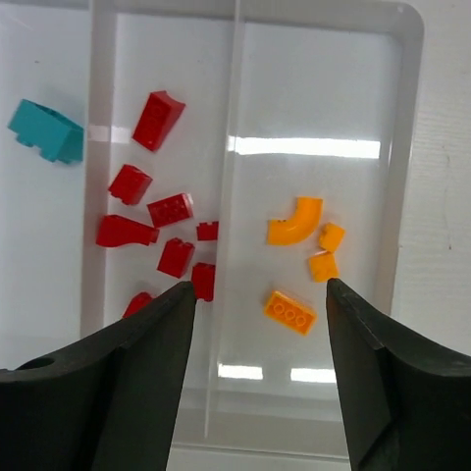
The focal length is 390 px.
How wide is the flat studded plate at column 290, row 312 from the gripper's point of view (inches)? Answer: 0.8 inches.
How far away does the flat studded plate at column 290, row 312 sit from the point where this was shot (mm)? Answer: 253 millimetres.
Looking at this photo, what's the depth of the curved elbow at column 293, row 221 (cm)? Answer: 24.6 centimetres.
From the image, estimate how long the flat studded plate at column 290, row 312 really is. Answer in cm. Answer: 3.5 centimetres.
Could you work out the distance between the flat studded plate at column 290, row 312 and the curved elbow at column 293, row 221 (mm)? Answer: 60 millimetres.
